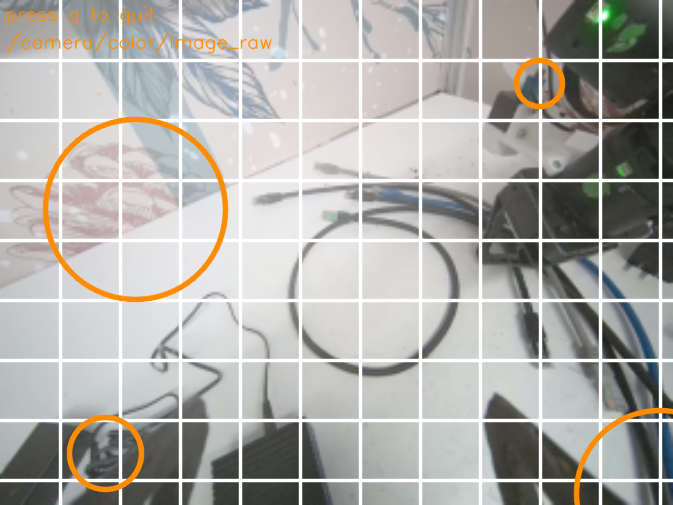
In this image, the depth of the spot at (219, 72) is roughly 0.444 m.
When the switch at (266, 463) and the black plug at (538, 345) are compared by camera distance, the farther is the black plug.
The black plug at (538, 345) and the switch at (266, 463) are 0.219 m apart.
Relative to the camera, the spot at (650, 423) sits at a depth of 0.190 m.
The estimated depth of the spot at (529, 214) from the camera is 0.202 m.
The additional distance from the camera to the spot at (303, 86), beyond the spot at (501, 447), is 0.436 m.
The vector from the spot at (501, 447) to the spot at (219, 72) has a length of 0.533 m.
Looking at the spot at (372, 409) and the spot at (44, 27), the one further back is the spot at (44, 27).
